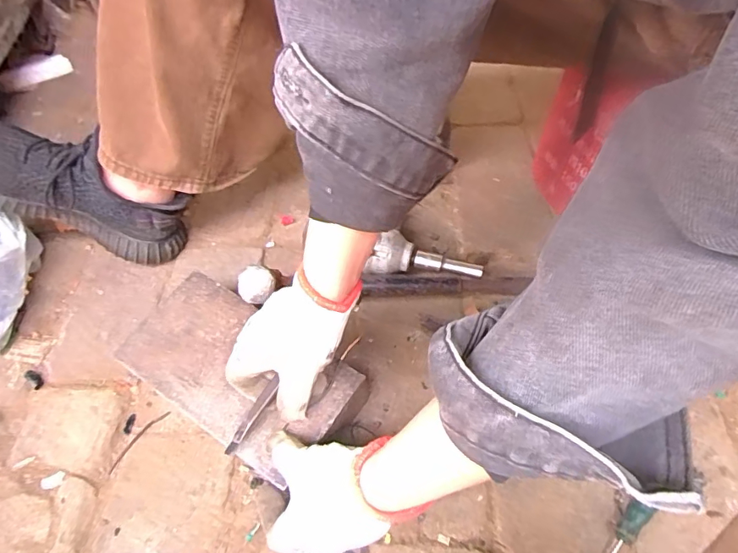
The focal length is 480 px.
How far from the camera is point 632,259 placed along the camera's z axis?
0.164 metres

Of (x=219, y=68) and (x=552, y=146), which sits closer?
(x=219, y=68)

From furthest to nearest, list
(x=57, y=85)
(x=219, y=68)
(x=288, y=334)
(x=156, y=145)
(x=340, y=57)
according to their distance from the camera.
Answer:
1. (x=57, y=85)
2. (x=156, y=145)
3. (x=219, y=68)
4. (x=288, y=334)
5. (x=340, y=57)

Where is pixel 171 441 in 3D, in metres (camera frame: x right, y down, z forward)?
(-0.194, 0.163, 0.473)

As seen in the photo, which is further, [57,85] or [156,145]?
[57,85]

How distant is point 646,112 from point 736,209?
2.32 inches

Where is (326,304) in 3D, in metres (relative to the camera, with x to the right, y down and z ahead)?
(-0.031, 0.021, 0.349)

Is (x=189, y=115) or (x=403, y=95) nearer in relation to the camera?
(x=403, y=95)

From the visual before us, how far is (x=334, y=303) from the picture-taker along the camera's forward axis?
35.2 cm

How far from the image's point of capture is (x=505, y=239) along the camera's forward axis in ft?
1.964

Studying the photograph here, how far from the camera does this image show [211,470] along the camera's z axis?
1.505ft

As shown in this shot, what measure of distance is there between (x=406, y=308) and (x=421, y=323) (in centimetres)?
2.5

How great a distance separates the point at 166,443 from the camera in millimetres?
472

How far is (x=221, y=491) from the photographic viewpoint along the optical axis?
447 mm

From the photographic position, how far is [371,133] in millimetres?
302

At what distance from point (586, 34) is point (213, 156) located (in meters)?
0.364

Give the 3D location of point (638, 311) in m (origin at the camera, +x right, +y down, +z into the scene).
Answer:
(0.090, 0.012, 0.161)

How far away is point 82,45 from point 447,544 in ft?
3.380

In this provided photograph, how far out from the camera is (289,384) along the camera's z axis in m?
0.400

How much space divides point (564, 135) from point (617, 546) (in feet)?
1.238

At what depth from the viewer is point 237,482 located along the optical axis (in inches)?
17.84

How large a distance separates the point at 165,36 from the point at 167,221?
22.0 cm

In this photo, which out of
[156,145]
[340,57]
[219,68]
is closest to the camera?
[340,57]
